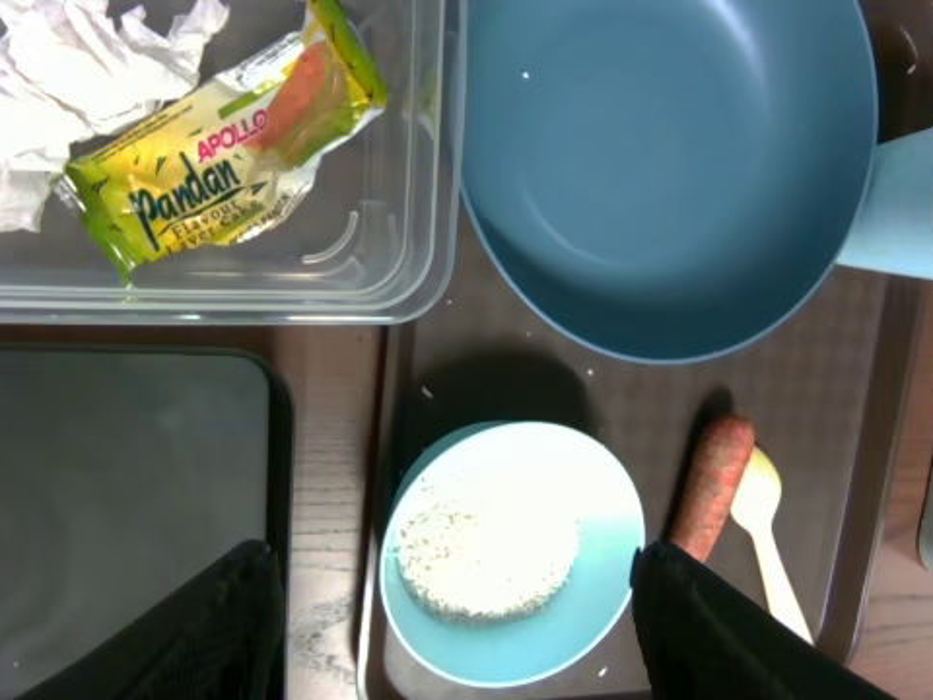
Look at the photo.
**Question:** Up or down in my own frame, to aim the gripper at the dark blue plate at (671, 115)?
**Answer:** up

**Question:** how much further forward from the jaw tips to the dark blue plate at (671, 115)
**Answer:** 257 millimeters

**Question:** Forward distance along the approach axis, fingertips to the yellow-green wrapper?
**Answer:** 181 millimeters

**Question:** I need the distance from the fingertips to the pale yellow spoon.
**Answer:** 305 millimeters

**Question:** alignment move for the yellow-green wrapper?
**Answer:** left by 97 millimeters / up by 25 millimeters

